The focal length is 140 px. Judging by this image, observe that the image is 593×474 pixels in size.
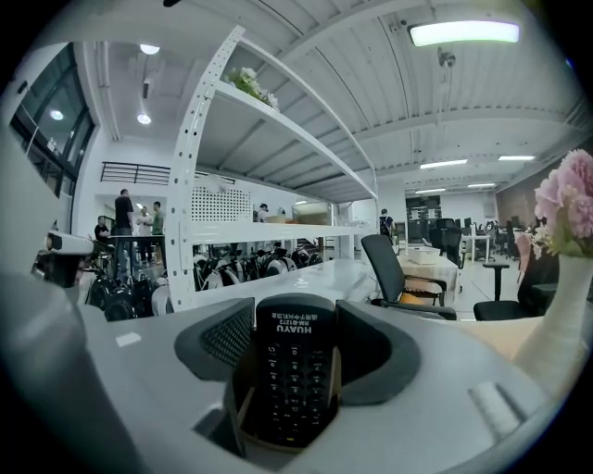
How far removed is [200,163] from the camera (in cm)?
71.3

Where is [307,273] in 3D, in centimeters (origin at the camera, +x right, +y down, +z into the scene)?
(12.8, 38.1, 126.7)

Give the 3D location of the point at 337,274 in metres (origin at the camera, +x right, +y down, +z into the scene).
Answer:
(0.398, 0.378, 1.201)

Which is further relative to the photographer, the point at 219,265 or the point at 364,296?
the point at 219,265

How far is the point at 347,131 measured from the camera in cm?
100.6

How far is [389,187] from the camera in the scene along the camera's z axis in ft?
13.869

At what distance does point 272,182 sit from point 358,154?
1009 mm

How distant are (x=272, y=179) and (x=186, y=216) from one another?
3.139 feet

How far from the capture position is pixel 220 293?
2.497 feet

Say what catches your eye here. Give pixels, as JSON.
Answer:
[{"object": "black remote control", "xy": [295, 371]}]

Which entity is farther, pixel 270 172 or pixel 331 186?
pixel 331 186

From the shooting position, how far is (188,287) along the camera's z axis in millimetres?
237

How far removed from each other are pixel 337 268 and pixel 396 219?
4175mm

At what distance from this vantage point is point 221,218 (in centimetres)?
61.7

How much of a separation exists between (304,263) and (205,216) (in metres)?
1.602

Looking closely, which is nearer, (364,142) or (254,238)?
(254,238)

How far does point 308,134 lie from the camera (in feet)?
1.851

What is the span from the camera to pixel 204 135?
0.485 m
